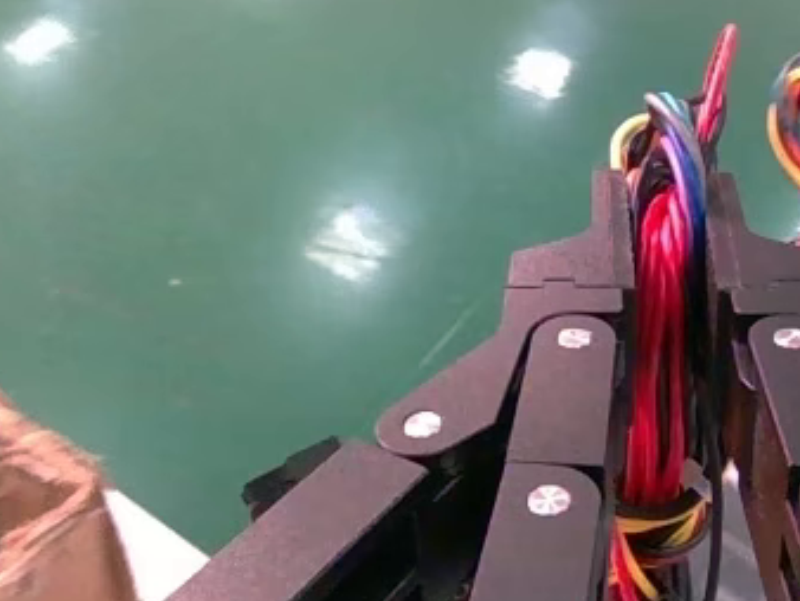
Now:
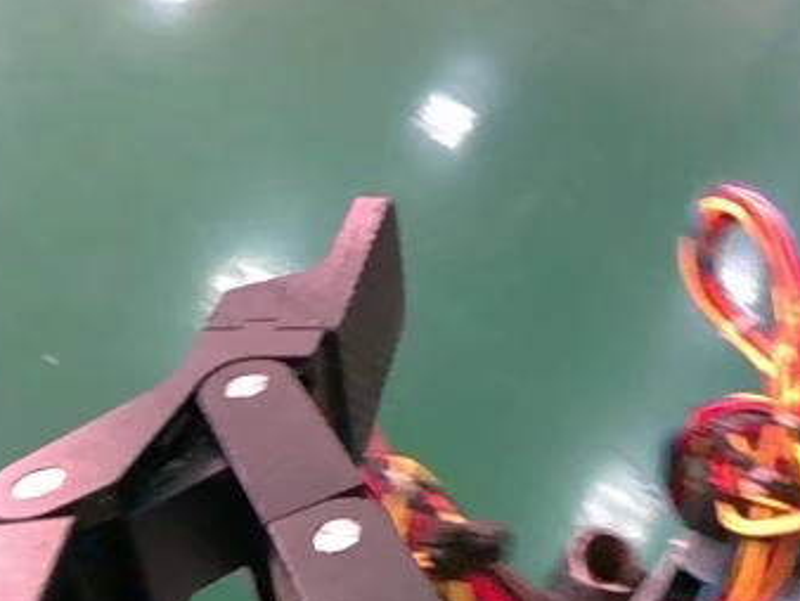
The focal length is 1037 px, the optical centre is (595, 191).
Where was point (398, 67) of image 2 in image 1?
[492, 16]
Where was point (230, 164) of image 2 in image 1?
[337, 106]
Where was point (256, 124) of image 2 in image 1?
[360, 68]
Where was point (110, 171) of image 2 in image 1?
[226, 113]
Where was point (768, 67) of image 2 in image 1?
out of view
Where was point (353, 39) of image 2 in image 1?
out of view
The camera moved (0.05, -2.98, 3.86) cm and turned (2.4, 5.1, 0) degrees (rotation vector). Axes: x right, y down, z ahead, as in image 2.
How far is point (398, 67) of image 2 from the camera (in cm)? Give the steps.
Same point in image 1: (492, 16)
Lens distortion: small
Without the rotation = (492, 16) rotated by (-2.4, -5.1, 0) degrees = (399, 58)
Disparity in y = 58 - 67 = -9 px, too small to triangulate
Estimated depth: about 225.0 cm
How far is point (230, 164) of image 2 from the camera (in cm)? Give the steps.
Same point in image 1: (337, 106)
Lens distortion: small
Without the rotation = (337, 106) rotated by (-2.4, -5.1, 0) degrees = (237, 148)
Disparity in y = 148 - 164 = -16 px
Pixels from centre = 148 - 191 = -43 px
Depth = (focal length * move down - pixels from centre * move ahead) / disparity = (1037 * (-2.98) - (-43) * 3.86) / (-16) = (-3090.26 - (-165.98)) / (-16) = -2924.28 / (-16) = 182.8 cm
